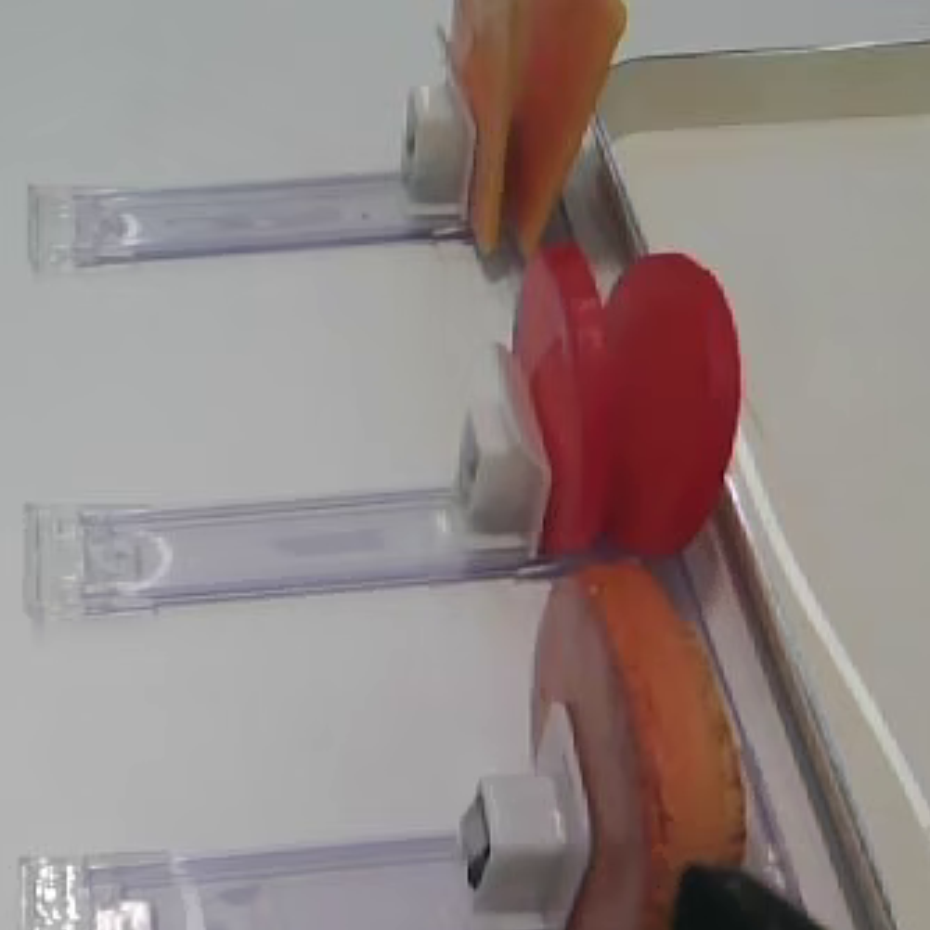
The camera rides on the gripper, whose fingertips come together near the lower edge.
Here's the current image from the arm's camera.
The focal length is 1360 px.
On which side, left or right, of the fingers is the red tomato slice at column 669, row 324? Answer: right
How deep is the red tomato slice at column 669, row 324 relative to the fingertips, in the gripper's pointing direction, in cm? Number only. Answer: 24.3
